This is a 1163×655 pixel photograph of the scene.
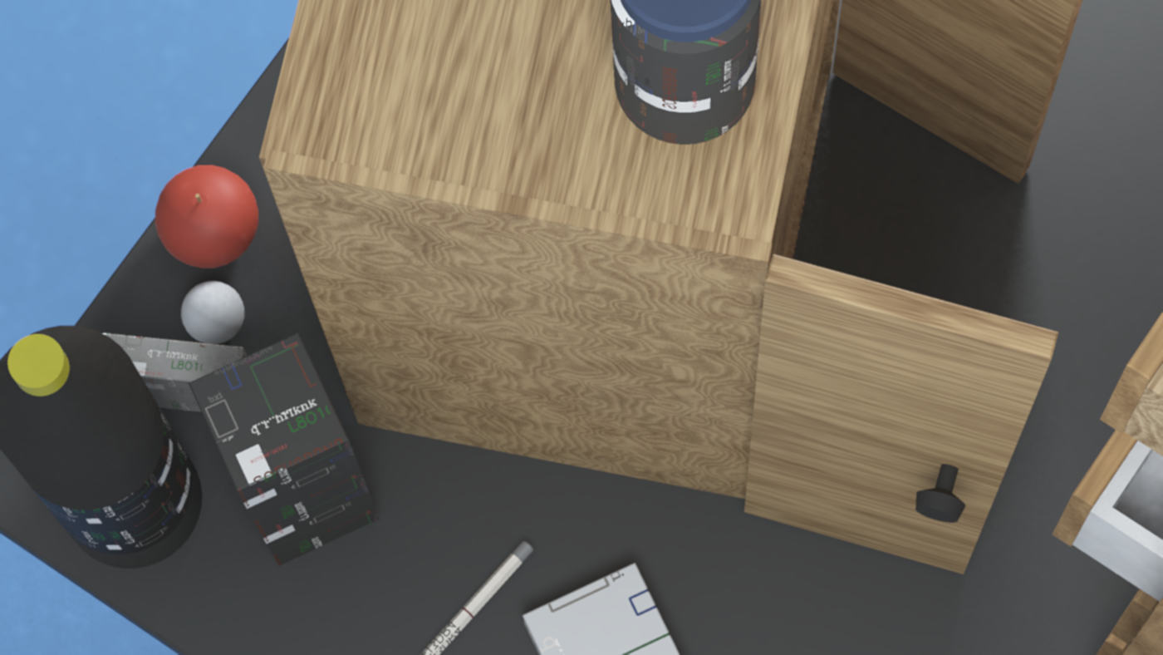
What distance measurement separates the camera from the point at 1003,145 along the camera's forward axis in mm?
1963

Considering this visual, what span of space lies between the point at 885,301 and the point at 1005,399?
11.0 cm

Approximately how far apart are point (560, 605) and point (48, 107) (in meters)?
1.197

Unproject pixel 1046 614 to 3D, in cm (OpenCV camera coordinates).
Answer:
(28.7, 17.7, 192.6)

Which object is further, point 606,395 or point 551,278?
point 606,395

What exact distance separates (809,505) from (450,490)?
0.763ft

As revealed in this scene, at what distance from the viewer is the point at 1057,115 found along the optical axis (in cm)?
202.1

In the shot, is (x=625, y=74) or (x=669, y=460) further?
(x=669, y=460)

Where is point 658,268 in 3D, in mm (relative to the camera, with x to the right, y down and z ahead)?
(38, -29, 1542)

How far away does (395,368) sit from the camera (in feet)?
5.994

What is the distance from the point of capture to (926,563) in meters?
1.933

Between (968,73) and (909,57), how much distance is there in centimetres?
4.8

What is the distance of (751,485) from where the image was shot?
187.7cm

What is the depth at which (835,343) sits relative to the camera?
155.9 centimetres

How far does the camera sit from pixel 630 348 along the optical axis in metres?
1.687

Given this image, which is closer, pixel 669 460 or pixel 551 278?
pixel 551 278

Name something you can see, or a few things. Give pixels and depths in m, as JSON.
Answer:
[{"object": "ball", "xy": [213, 312], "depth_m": 1.958}, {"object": "bottle", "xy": [96, 446], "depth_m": 1.720}]

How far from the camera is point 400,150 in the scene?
4.987 ft
